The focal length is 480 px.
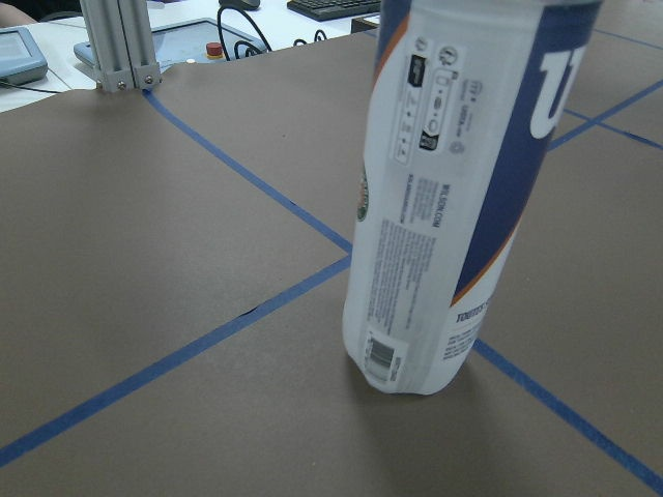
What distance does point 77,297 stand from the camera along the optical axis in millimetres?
318

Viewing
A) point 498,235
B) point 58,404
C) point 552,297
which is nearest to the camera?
point 498,235

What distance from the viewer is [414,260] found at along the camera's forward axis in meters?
0.201

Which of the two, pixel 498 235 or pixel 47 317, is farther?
pixel 47 317

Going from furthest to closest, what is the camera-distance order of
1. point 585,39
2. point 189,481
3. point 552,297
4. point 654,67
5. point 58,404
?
point 654,67 → point 552,297 → point 58,404 → point 189,481 → point 585,39

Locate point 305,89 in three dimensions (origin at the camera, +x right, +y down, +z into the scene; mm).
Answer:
(-33, -200, 596)

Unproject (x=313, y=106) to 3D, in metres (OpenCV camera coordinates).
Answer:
(-0.021, -0.169, 0.562)

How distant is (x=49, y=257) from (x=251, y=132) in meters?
0.237

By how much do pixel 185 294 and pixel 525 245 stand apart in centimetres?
26.3

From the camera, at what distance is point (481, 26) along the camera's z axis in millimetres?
141

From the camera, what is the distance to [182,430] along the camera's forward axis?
25.2cm

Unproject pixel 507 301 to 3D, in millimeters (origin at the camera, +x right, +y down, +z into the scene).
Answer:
(123, 36, 337)

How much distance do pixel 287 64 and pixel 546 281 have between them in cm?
46.3

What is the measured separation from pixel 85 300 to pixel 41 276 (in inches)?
1.67

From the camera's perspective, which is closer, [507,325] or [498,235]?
[498,235]

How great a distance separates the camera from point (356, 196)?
0.426 meters

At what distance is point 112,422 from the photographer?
0.829 feet

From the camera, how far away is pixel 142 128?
0.496 meters

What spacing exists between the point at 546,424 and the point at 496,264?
11.6 cm

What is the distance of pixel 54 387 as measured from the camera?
26.6cm

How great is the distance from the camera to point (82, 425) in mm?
251

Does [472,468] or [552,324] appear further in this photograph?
[552,324]
